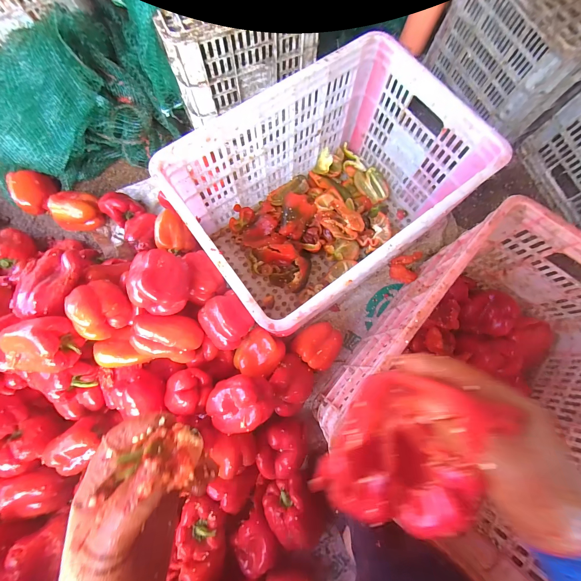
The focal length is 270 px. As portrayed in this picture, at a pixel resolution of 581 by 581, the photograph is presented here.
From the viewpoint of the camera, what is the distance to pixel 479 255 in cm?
60.0

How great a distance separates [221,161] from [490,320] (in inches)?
25.59

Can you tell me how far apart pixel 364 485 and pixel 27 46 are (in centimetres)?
101.6

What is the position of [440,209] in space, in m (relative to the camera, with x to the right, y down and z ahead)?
(0.231, -0.124, 0.423)

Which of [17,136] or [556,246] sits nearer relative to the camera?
[556,246]

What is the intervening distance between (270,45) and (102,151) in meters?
0.52

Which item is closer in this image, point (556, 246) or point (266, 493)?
point (556, 246)

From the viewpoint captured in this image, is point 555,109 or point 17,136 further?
point 555,109

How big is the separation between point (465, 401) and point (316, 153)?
0.68m

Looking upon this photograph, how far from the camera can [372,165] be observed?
742 millimetres

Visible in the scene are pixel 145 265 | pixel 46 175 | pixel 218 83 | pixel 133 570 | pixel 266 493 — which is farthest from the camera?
pixel 46 175

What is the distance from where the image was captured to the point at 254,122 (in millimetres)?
507

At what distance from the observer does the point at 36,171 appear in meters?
0.69

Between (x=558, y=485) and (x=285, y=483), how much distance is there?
1.565 feet

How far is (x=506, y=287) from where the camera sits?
616mm

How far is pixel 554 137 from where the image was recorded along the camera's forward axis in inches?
27.73

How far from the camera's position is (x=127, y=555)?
18.1cm

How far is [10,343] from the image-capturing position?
0.43m

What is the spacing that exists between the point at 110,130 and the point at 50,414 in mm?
689

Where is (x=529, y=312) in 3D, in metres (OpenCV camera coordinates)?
(0.532, 0.049, 0.612)

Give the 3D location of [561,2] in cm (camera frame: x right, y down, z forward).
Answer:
(56.4, -60.0, 57.2)

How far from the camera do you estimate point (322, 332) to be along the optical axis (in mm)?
609

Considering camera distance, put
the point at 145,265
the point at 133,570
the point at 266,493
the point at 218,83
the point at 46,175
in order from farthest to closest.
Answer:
the point at 46,175 → the point at 218,83 → the point at 266,493 → the point at 145,265 → the point at 133,570
